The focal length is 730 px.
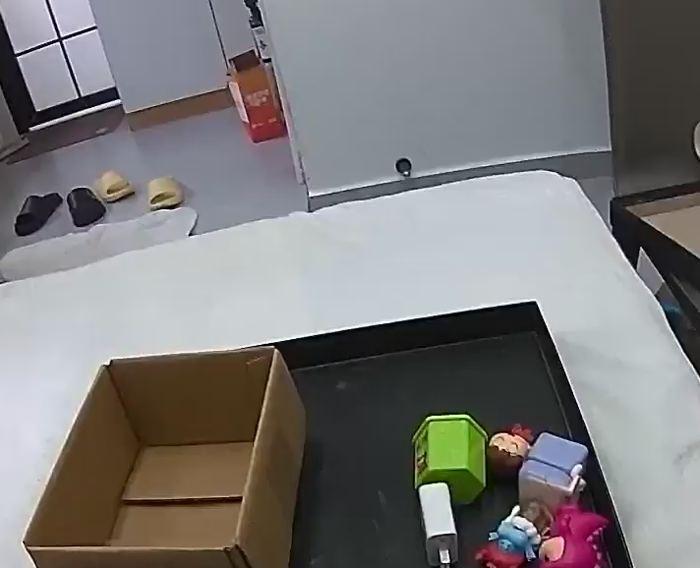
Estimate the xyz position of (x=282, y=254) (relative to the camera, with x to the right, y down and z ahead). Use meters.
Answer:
(-0.081, -0.037, 0.891)

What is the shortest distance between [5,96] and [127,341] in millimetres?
3058

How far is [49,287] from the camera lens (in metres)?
0.953

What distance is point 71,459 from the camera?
49.5 centimetres

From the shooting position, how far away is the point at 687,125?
37.29 inches

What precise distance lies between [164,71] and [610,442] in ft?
8.972

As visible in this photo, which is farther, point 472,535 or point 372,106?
point 372,106

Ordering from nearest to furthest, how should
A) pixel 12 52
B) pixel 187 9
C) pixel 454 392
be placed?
pixel 454 392 < pixel 187 9 < pixel 12 52

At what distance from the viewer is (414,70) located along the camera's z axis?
1811 mm

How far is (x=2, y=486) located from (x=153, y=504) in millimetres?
192

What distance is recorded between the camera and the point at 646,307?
0.673m

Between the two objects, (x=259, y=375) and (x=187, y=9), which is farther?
(x=187, y=9)

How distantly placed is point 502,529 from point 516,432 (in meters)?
0.093

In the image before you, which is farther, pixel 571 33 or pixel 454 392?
pixel 571 33

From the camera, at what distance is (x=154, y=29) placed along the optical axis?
2.787 meters

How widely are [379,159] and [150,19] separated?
1411mm

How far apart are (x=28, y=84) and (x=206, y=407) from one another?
330.9 centimetres

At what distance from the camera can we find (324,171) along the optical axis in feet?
6.432

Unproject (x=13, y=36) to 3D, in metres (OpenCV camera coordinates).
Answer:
(-1.606, -1.271, 3.193)

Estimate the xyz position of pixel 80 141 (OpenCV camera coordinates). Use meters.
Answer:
(-1.164, -0.659, 3.038)

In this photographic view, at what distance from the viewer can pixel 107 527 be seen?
1.725 feet

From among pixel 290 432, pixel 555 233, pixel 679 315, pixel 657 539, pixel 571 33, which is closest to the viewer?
pixel 657 539

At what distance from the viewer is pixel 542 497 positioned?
1.564 ft
